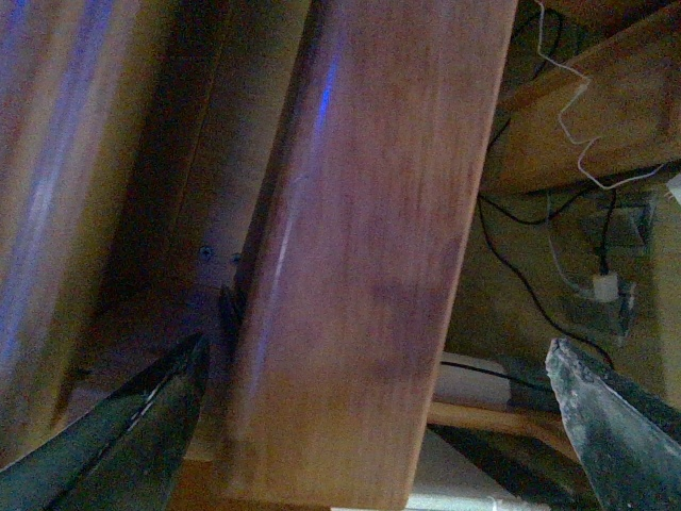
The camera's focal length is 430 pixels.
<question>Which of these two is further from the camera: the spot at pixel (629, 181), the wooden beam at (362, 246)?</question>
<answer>The spot at pixel (629, 181)</answer>
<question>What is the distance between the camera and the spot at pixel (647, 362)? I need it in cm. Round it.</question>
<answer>67 centimetres</answer>
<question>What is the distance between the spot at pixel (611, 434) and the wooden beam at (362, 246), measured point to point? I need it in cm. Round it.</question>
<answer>6 centimetres</answer>
